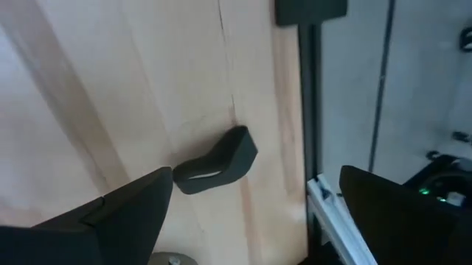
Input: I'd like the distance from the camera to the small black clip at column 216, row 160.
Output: 14.9 centimetres
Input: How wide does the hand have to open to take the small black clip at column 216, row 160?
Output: 2.4 centimetres
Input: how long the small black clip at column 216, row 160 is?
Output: 5.6 centimetres
